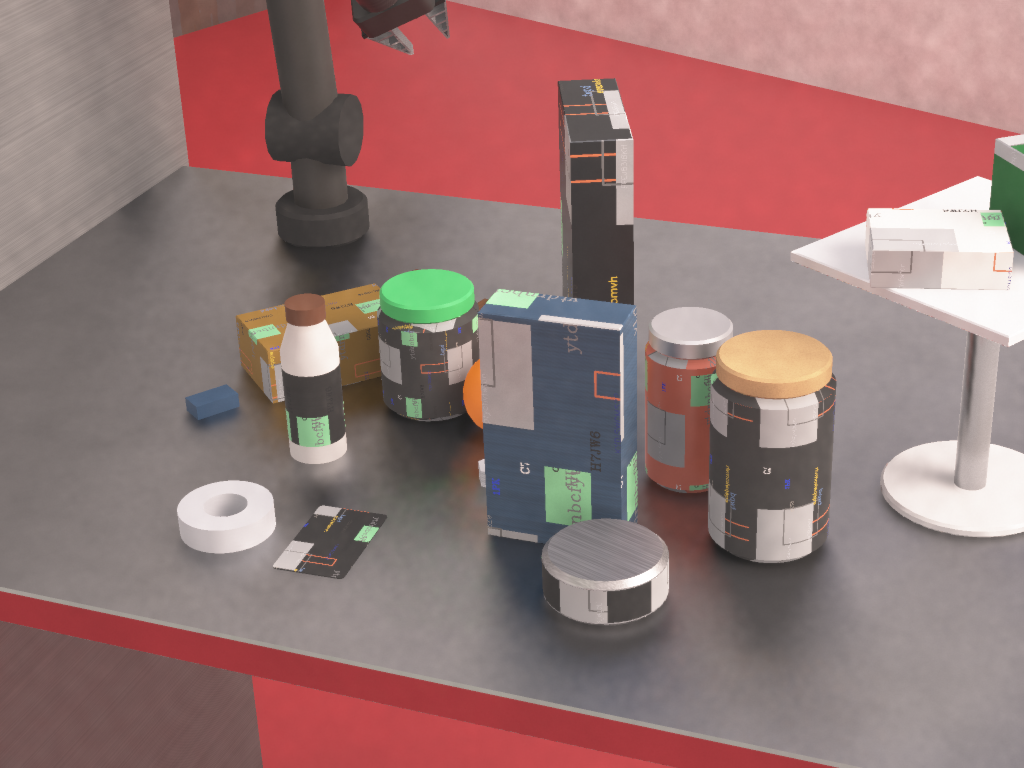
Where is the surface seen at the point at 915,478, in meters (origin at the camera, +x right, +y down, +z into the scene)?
(0.295, 0.069, 1.351)

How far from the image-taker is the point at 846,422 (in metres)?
1.445

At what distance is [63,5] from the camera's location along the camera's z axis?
1.753 m

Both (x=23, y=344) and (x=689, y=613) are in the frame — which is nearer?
(x=689, y=613)

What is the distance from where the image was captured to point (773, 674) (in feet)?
3.810

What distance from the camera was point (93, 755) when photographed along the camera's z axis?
199.6cm

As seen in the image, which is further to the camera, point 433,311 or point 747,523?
point 433,311

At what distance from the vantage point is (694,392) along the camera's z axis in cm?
131.3

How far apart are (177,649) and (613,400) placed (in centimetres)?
33.7

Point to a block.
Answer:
(212, 402)

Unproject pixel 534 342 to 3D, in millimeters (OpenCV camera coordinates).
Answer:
(15, -28, 1231)

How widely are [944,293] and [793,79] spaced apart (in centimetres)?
379.2

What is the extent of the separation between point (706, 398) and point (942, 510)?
0.607 ft

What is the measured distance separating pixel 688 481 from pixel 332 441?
27.5 cm

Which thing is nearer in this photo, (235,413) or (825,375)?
(825,375)

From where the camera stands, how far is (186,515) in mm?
1319

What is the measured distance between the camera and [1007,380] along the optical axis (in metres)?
1.498

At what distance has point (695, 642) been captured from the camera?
119.4cm
